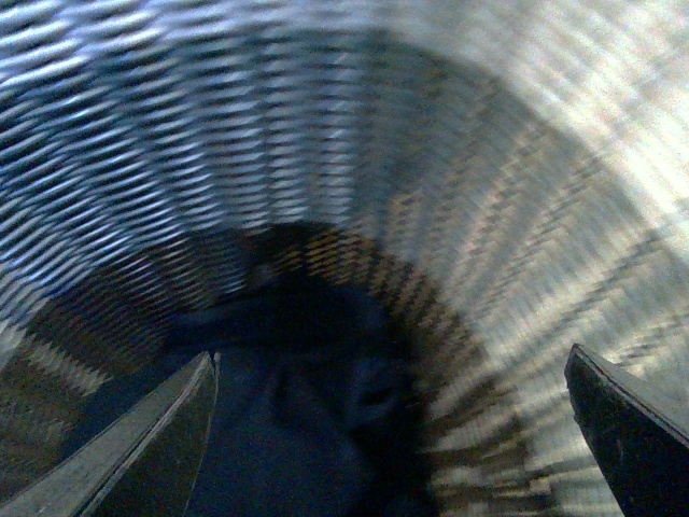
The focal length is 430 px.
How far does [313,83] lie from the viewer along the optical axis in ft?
0.693

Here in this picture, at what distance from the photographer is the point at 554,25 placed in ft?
0.544

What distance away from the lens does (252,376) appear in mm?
329

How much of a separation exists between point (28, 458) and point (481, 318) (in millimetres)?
319

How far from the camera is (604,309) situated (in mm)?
203

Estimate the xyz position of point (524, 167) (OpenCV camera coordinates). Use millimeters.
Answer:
(88, -47, 209)

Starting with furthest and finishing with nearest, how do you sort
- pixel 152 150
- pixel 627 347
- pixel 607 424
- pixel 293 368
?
pixel 293 368, pixel 152 150, pixel 627 347, pixel 607 424

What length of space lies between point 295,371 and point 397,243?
125mm

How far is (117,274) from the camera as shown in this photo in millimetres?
298

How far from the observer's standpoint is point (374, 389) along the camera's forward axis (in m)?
0.332

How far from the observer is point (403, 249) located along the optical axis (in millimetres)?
308

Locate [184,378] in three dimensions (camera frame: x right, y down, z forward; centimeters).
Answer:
(-3.3, 2.4, 8.8)

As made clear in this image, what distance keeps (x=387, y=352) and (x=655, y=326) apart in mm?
193

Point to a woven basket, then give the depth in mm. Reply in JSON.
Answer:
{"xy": [323, 139], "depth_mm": 241}

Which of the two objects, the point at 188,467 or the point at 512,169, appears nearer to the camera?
the point at 188,467

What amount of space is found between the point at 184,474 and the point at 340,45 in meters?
0.183

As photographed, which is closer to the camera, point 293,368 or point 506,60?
point 506,60

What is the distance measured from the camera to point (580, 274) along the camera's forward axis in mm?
209
